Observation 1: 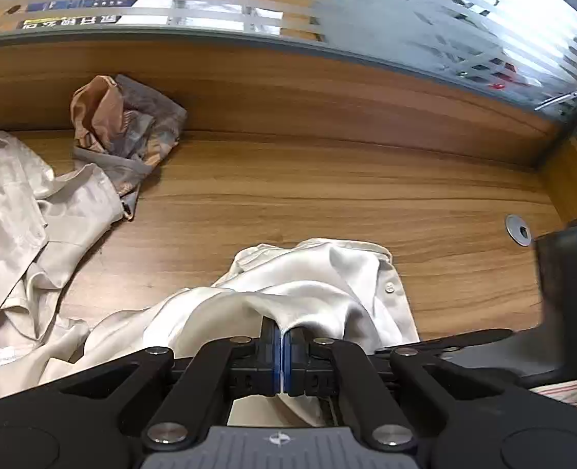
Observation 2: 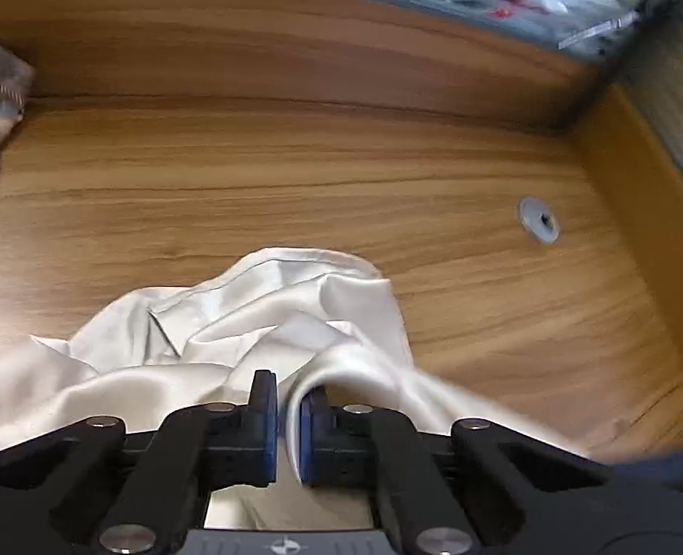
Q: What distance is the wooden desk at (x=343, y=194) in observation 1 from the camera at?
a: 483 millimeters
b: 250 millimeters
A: a: 483 millimeters
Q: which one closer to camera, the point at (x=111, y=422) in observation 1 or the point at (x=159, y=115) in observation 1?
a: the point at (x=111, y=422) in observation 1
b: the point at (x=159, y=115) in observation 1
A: a: the point at (x=111, y=422) in observation 1
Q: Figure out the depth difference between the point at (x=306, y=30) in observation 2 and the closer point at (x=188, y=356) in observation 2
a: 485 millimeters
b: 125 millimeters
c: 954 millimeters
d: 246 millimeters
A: b: 125 millimeters
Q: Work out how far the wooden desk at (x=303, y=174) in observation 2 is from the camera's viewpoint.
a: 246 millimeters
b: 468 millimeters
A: b: 468 millimeters
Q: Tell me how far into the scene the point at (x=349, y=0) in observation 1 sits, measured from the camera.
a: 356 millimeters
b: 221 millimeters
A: a: 356 millimeters
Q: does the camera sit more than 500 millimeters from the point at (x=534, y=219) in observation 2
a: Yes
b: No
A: a: Yes
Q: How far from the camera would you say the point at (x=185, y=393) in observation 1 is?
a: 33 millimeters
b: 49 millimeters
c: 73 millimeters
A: c: 73 millimeters
